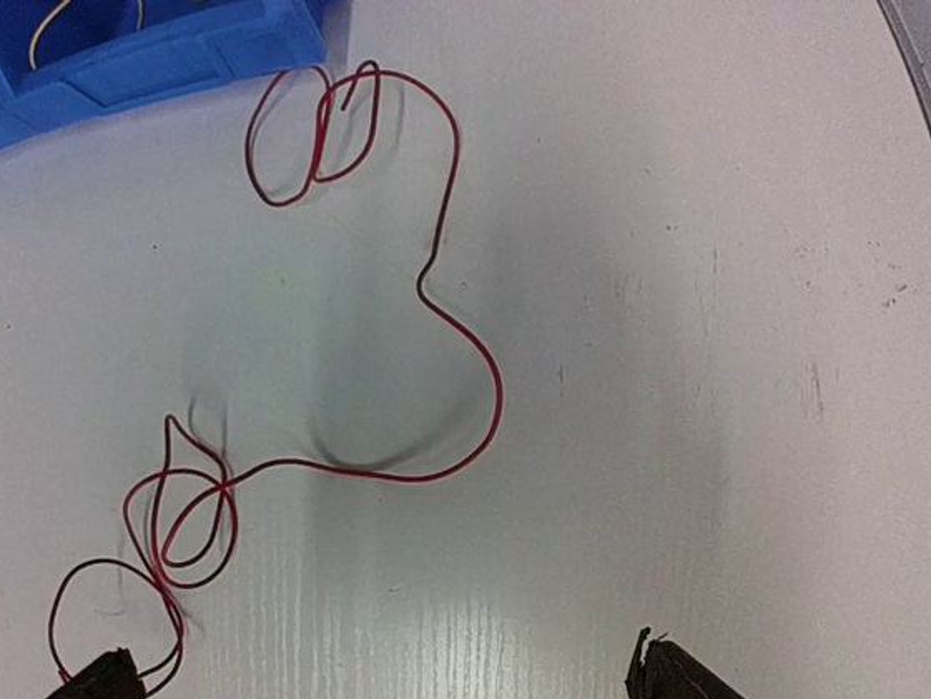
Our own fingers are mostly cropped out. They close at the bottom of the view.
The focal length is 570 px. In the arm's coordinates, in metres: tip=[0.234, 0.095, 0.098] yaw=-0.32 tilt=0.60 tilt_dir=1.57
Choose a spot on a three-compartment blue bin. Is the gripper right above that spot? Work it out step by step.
Three-compartment blue bin: pixel (98, 65)
Going straight down, the gripper lands at: (447, 576)
Offset right in the picture: about -0.128 m
Offset up in the picture: about 0.200 m
Picture right, in the arm's axes = (cos(yaw), sin(yaw)) = (cos(-0.32), sin(-0.32)) = (0.949, -0.315)
Picture up, in the arm's axes = (-sin(yaw), cos(yaw)) = (0.315, 0.949)
Move = offset right * picture right + offset up * picture up = -0.128 * (0.949, -0.315) + 0.200 * (0.315, 0.949) = (-0.058, 0.230) m
Target = tip + move = (0.234, 0.095) + (-0.058, 0.230) = (0.176, 0.325) m
Length of the move = sqrt((-0.058)^2 + 0.230^2) = 0.237 m
Lined up (within 0.02 m)? 0.237 >= 0.02, so no
